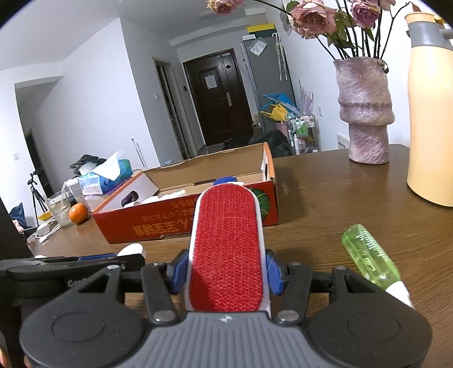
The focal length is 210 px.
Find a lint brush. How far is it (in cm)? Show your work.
Position in the image: (226, 249)
Edge pixels: (189, 246), (265, 248)
Size in pixels = √((265 - 189)² + (248 - 246)²) = 76 px
Physical size ≈ 4.7 cm
Depth = focal length · physical size / size in pixels = 210 · 4.7 / 76 = 13.0 cm
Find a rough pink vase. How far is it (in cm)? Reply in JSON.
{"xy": [364, 113], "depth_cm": 33.3}
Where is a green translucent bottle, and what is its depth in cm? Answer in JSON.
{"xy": [368, 256], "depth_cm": 16.6}
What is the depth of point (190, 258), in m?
0.124
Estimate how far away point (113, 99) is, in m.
2.354
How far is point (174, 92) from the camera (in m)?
3.629
